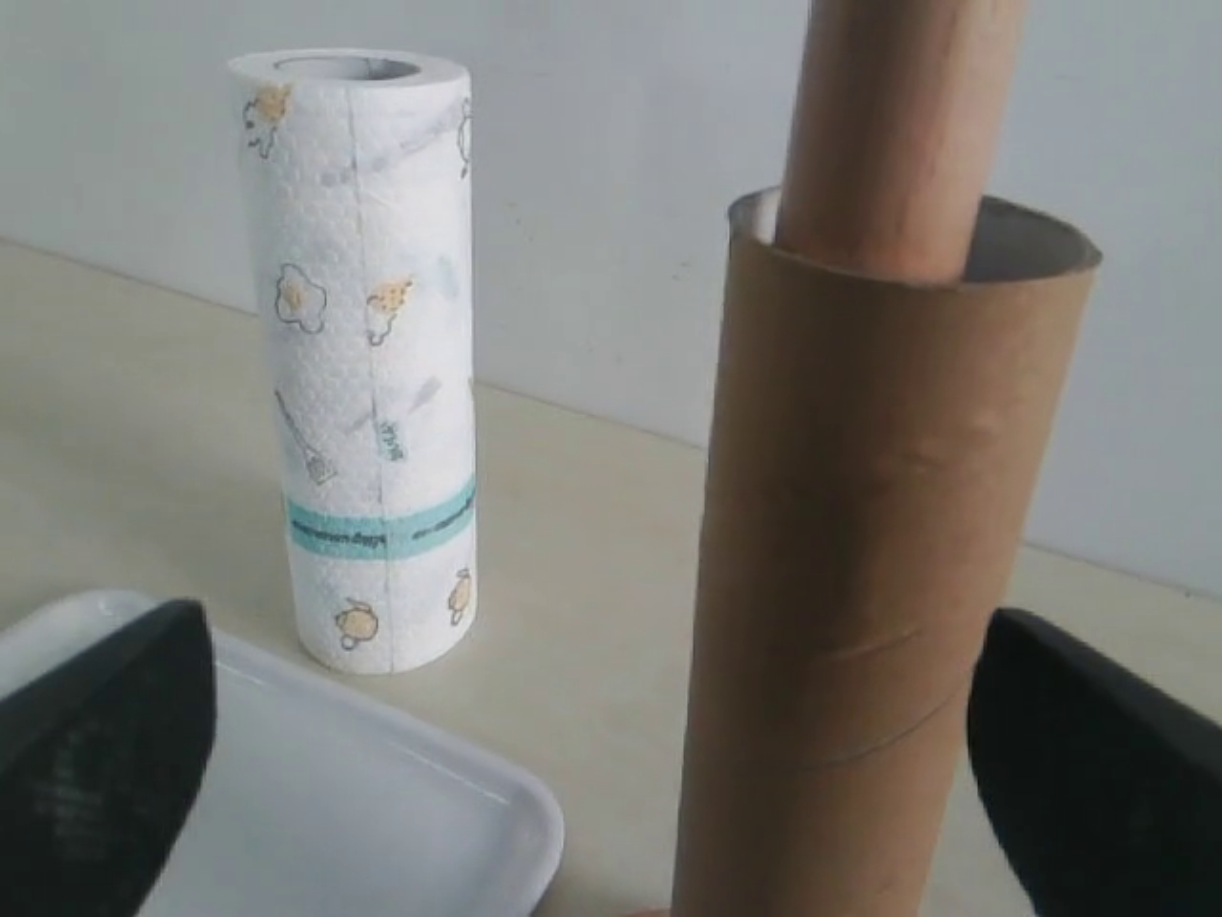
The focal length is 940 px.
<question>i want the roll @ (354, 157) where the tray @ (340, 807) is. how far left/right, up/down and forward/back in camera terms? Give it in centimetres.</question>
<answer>left 1.4; down 22.9; forward 3.7</answer>
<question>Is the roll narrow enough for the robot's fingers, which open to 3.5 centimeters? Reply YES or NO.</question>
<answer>NO.</answer>
